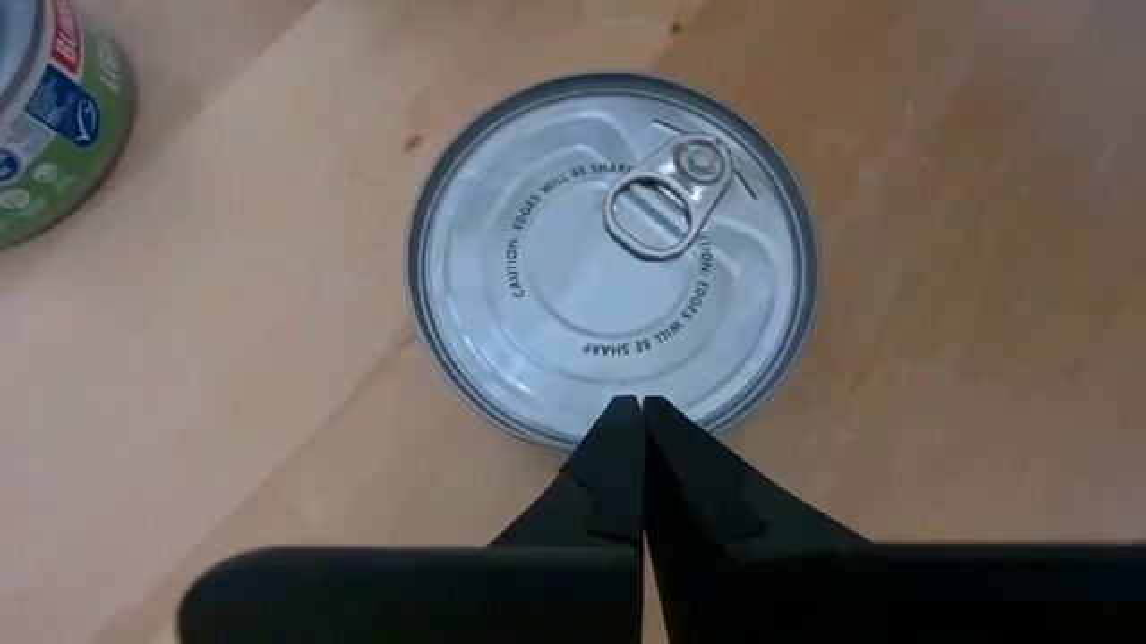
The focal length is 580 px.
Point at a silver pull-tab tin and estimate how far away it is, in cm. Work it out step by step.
Position in the image: (609, 253)
Edges: (404, 278), (814, 238)
Size in the image = √((814 − 404)² + (278 − 238)²) = 412 px
Real size ≈ 9.4 cm
Depth = focal length × real size / size in the image = 580 × 9.4 / 412 = 13.2 cm
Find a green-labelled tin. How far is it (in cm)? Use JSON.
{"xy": [54, 108], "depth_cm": 14.6}
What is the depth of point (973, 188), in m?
0.162
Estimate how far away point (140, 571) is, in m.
0.137
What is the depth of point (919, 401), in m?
0.147
